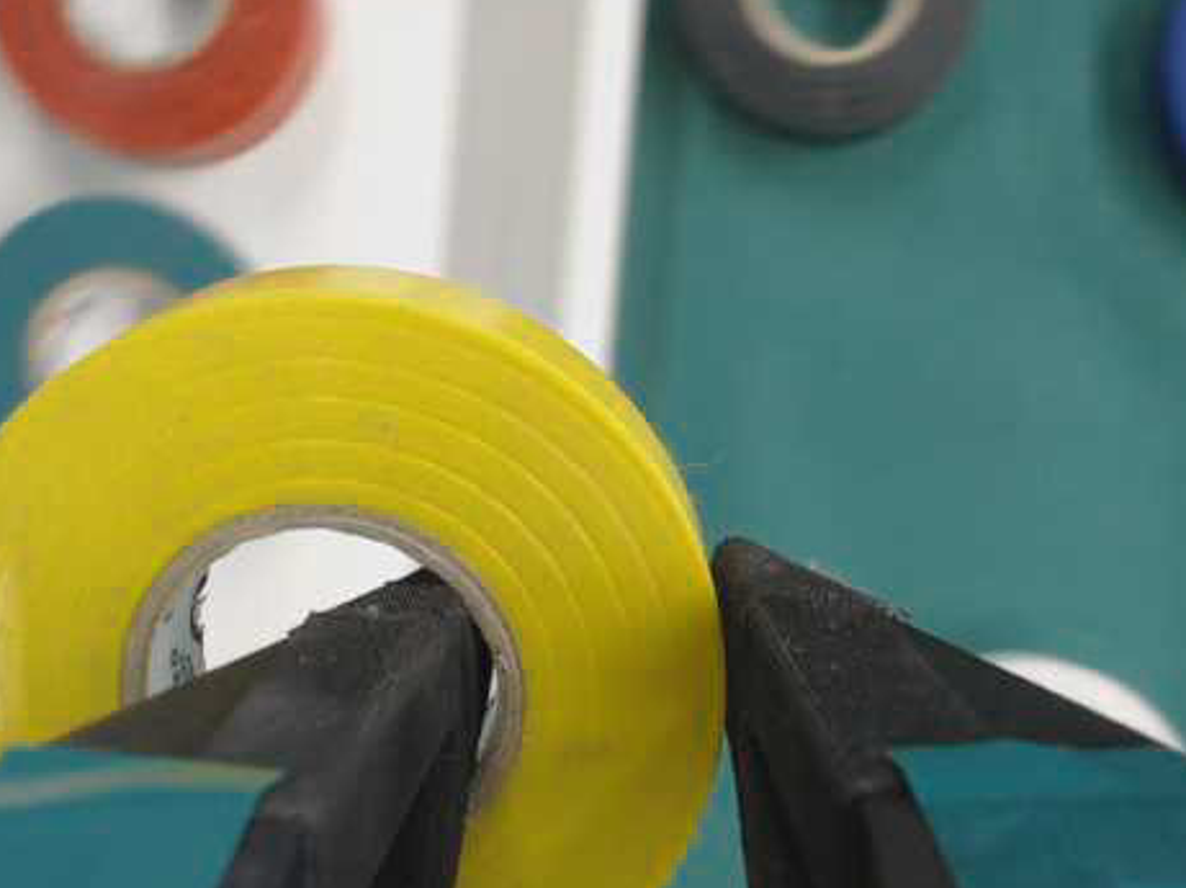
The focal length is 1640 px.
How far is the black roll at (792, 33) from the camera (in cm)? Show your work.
Actual size ≈ 6.3 cm
Opposite edges: (685, 33), (966, 33)
Apparent size = 966 - 685 = 281 px
Depth = focal length · actual size / apparent size = 1640 · 6.3 / 281 = 36.8 cm
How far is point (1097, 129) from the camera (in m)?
0.390
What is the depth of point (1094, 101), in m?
0.390
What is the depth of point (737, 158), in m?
0.392
